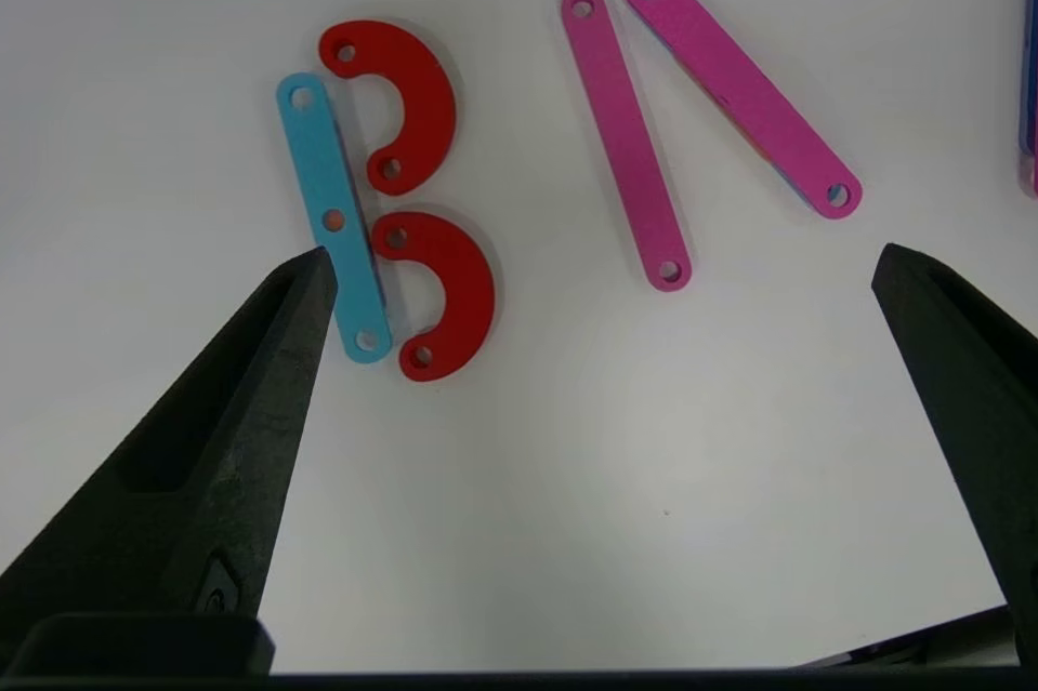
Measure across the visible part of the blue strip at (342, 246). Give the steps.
True size ≈ 12.0 cm
Opposite edges: (296, 73), (374, 362)
Apparent size = √((374 − 296)² + (362 − 73)²) = 299 px
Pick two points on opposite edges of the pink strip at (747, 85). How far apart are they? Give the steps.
True size ≈ 2.1 cm
Opposite edges: (722, 109), (762, 72)
Apparent size = √((762 − 722)² + (109 − 72)²) = 54 px
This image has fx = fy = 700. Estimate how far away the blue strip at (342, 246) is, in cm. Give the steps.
Distance = focal length × true size / apparent size = 700 × 12.0 / 299 = 28.1 cm
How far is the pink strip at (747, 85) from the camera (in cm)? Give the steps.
Distance = focal length × true size / apparent size = 700 × 2.1 / 54 = 27.2 cm
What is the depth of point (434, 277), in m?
0.296
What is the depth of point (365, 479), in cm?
30.2
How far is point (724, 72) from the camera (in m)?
0.279
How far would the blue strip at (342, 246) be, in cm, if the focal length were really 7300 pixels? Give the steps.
Distance = focal length × true size / apparent size = 7300 × 12.0 / 299 = 293.0 cm
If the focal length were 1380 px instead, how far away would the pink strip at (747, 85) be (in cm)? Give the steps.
Distance = focal length × true size / apparent size = 1380 × 2.1 / 54 = 53.7 cm
